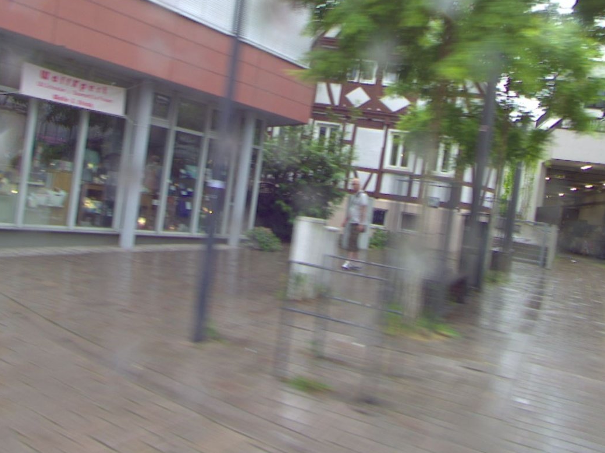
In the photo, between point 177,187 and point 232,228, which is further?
point 177,187

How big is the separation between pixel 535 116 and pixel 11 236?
1190 centimetres

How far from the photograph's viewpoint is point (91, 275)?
7888 millimetres

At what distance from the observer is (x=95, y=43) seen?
8.97 metres

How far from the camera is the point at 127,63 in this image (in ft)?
31.3

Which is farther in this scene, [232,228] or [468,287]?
[232,228]

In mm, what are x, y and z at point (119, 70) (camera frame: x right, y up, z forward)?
(-3299, 2704, 9998)

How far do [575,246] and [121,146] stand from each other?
30484 millimetres

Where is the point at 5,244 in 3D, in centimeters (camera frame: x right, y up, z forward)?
(-488, -28, 913)

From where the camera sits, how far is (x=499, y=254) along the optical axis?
12989 millimetres

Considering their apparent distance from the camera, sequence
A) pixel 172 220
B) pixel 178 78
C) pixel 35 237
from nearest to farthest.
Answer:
1. pixel 35 237
2. pixel 178 78
3. pixel 172 220

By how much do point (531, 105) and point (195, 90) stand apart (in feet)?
24.1

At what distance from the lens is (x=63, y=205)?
10.1 meters

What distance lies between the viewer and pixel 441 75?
5.66 m

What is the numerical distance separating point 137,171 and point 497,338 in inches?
269

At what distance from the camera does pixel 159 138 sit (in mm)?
17895

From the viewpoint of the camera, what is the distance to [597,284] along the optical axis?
16646 millimetres

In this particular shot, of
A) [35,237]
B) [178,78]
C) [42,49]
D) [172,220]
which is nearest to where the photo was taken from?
[42,49]

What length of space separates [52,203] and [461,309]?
7.12 metres

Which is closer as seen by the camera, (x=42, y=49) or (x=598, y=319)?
(x=42, y=49)

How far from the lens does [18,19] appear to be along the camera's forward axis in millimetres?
7958

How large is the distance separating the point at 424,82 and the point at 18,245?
691 centimetres

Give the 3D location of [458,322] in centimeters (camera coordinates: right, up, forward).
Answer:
(204, -122, 783)
